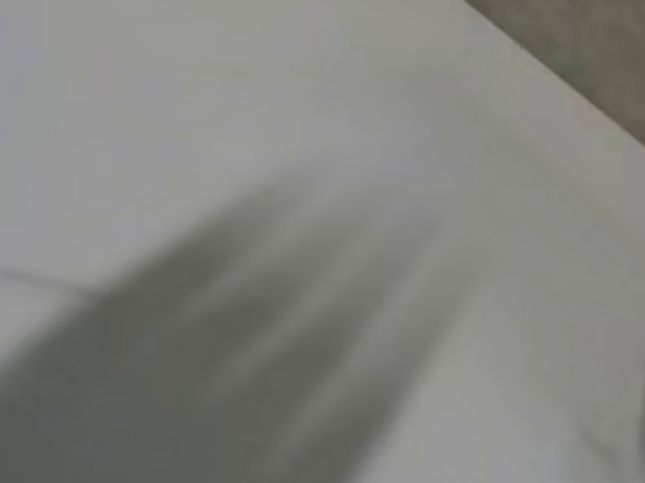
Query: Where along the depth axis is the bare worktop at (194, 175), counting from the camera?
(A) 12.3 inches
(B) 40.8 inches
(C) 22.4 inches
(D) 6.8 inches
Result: A
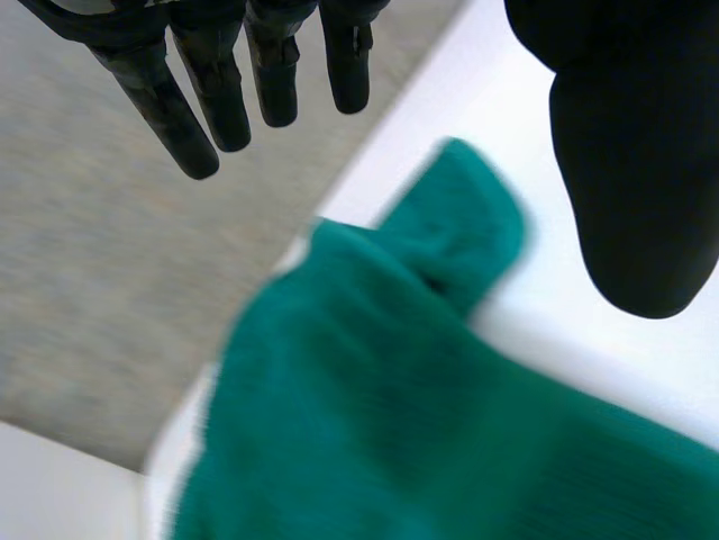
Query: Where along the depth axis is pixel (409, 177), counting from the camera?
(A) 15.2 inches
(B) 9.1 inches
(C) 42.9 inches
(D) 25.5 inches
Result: A
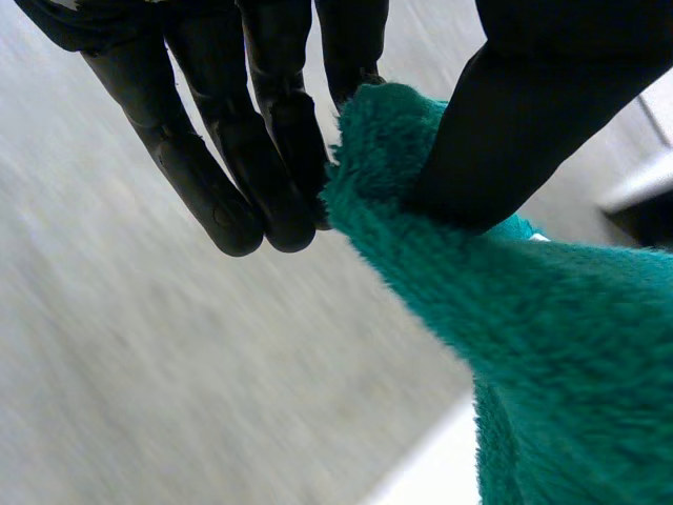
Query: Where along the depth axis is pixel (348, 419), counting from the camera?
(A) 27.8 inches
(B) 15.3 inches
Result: A
